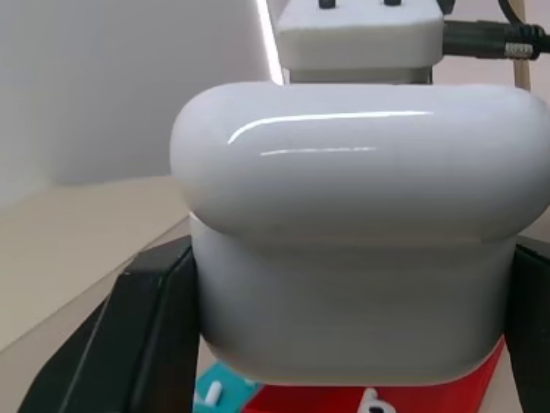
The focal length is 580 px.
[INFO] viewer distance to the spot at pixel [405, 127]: 70 mm.
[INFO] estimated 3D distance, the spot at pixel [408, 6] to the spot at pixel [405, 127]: 81 mm.
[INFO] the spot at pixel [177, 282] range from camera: 81 mm.
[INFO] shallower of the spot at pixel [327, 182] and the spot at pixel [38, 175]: The spot at pixel [327, 182].
